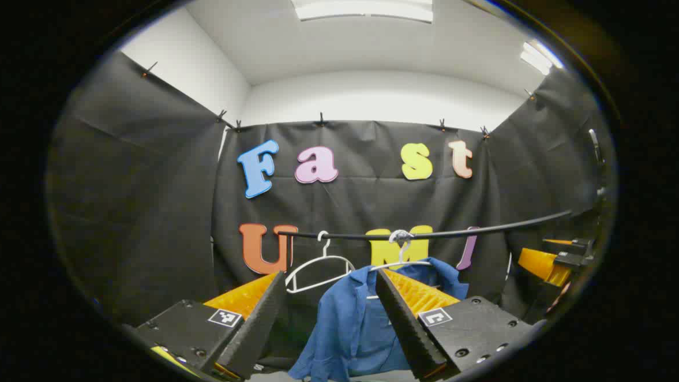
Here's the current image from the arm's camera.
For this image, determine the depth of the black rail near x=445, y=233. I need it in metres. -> 0.346
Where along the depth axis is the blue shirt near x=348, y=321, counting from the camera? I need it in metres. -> 0.287
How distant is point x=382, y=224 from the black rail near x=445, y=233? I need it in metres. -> 0.503
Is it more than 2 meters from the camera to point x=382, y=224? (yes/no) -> no
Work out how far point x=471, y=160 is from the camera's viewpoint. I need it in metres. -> 0.912
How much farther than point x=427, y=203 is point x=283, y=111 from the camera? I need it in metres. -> 1.123
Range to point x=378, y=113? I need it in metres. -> 1.922
